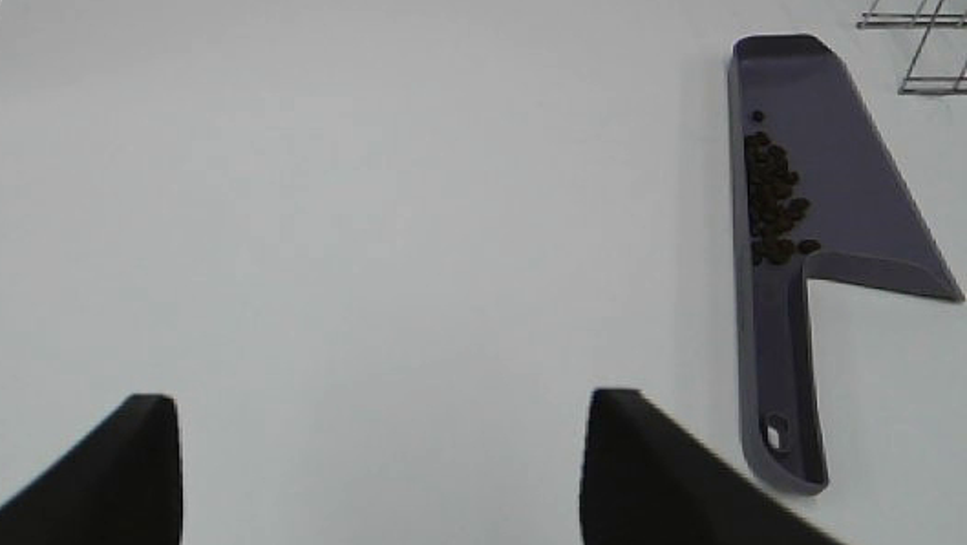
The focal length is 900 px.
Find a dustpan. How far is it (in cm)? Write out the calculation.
Position in the image: (821, 176)
Endpoints: (736, 267), (944, 260)
Apparent size = sqrt((944 - 736)^2 + (267 - 260)^2) = 208 px
True size ≈ 12.1 cm
Distance from the camera = focal length * true size / apparent size = 900 * 12.1 / 208 = 52.4 cm
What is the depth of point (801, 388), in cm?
44.2
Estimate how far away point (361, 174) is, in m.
0.549
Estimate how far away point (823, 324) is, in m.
0.478
